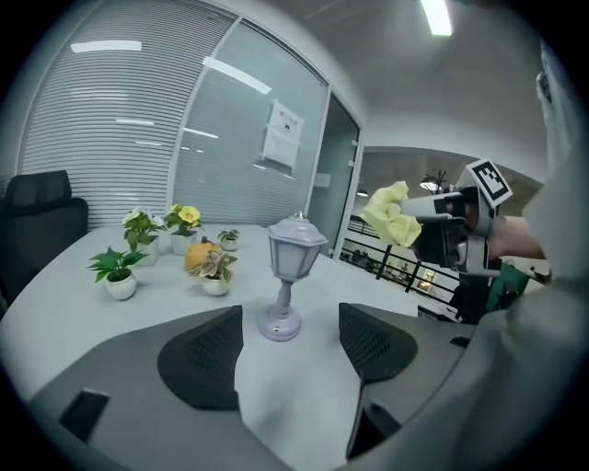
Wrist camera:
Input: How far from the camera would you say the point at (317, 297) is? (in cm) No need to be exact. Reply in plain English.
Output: 32 centimetres, roughly.
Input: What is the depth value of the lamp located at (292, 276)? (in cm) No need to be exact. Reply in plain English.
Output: 17 centimetres.
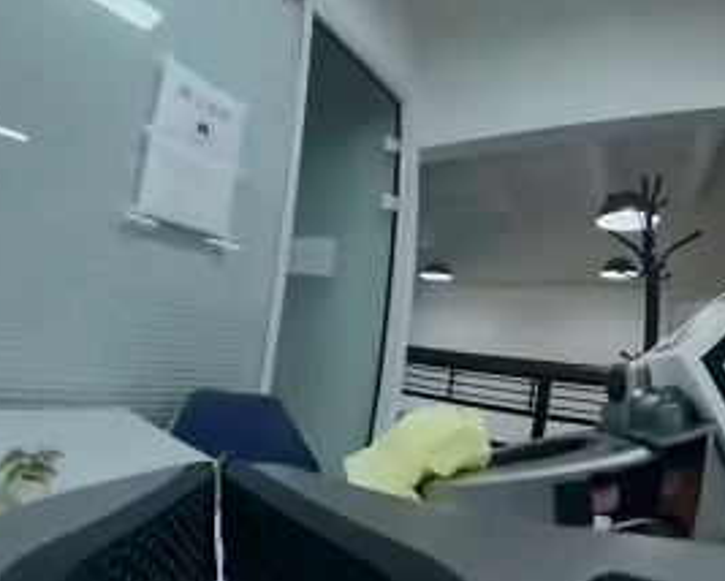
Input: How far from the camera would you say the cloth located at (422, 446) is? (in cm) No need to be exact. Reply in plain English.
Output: 19 centimetres, roughly.
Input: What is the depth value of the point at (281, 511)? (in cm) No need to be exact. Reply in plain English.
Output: 8 centimetres.
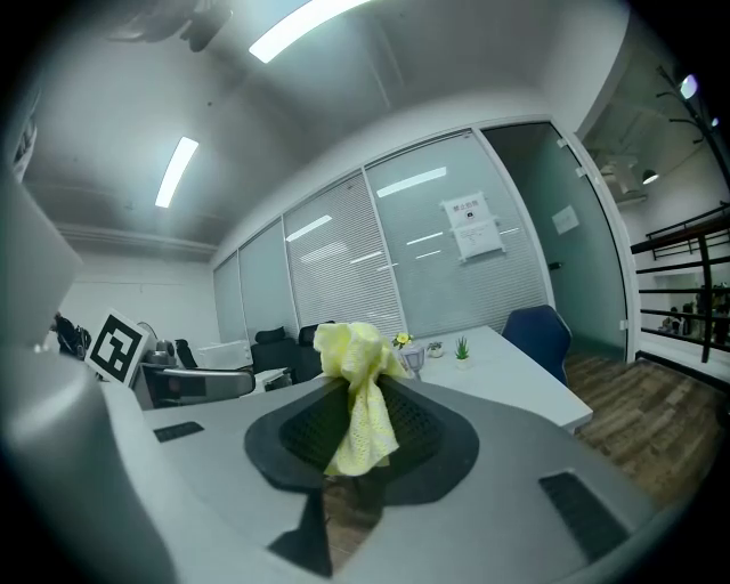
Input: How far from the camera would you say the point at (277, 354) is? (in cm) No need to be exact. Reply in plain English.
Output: 154 centimetres, roughly.
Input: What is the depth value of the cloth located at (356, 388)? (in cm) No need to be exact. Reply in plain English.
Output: 10 centimetres.
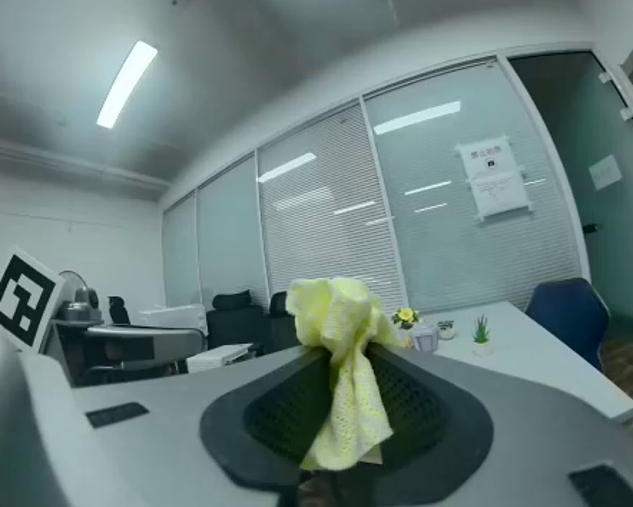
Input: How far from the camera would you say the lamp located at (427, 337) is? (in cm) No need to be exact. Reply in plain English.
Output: 47 centimetres, roughly.
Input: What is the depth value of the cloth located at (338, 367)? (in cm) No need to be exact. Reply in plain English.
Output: 10 centimetres.
